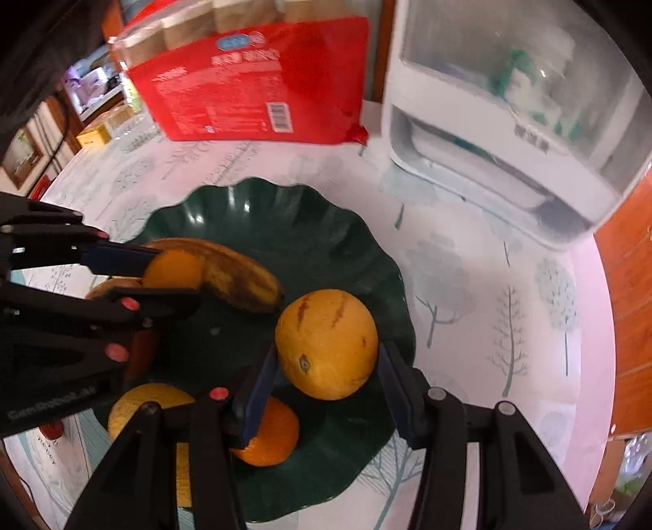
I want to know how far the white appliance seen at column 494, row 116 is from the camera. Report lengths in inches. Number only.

4.6

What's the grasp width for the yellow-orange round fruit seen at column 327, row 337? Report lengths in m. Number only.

0.044

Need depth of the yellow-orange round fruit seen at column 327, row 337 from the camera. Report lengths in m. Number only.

0.095

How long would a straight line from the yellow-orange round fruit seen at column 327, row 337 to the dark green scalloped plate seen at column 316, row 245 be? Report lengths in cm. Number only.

8.5

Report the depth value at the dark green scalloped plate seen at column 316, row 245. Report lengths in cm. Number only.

16.7

